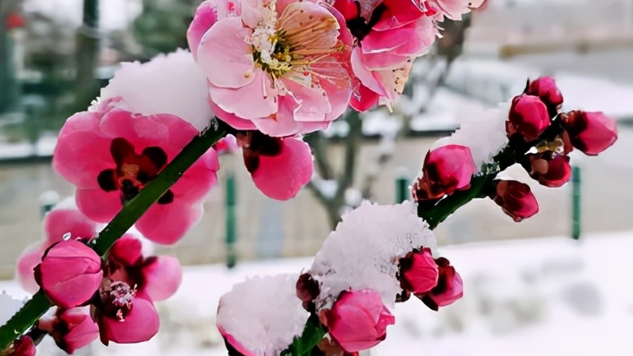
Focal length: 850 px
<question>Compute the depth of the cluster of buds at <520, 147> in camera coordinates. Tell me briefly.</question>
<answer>Somewhere near 150 millimeters.</answer>
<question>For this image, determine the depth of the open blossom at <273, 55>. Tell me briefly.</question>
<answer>Estimated at 124 millimeters.</answer>
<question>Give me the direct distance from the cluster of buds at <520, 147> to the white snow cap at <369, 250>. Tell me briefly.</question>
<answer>Looks like 32 millimeters.</answer>
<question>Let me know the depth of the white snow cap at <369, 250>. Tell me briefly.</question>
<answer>149 millimeters from the camera.</answer>
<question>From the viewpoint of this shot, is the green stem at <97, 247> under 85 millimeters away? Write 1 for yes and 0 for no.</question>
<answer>0</answer>
